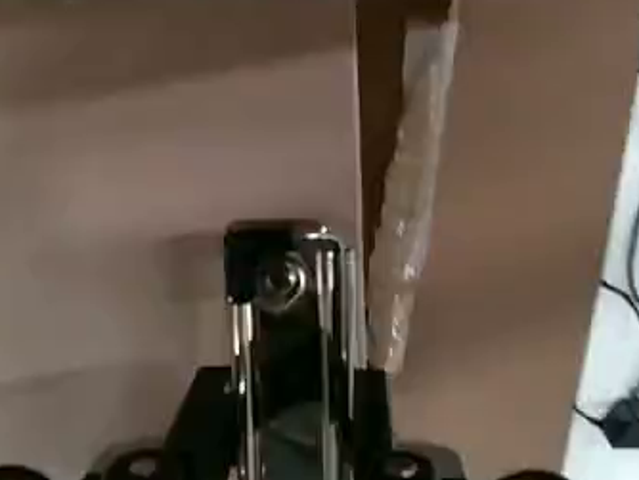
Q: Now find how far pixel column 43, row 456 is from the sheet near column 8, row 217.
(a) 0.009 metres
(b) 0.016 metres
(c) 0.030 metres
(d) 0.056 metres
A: (d)
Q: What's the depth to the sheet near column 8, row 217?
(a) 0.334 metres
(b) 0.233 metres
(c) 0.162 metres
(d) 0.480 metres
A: (c)
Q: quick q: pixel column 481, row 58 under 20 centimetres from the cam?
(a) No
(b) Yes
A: (a)
